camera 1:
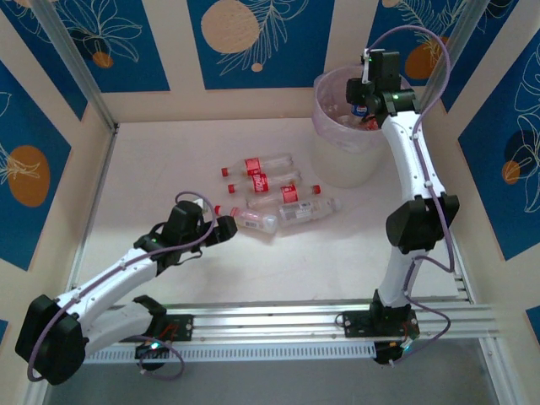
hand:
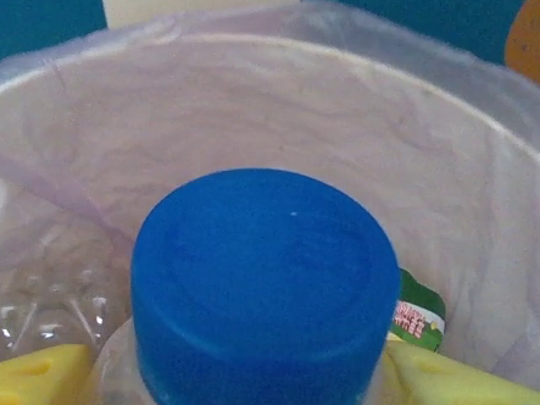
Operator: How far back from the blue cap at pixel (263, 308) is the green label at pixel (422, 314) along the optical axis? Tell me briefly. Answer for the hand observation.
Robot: It's 6.3 inches deeper.
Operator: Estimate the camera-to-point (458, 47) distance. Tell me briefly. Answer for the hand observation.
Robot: Estimated at 13.7 inches.
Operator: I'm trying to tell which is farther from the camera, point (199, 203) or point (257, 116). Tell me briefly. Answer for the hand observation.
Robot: Point (257, 116) is deeper.
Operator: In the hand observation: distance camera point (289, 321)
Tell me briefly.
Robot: Around 2.7 inches.
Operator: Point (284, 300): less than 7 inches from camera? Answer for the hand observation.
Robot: Yes
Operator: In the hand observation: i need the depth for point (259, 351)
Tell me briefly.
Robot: Depth: 2.6 inches.
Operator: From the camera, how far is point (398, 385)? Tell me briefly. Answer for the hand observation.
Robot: Roughly 3.2 inches.
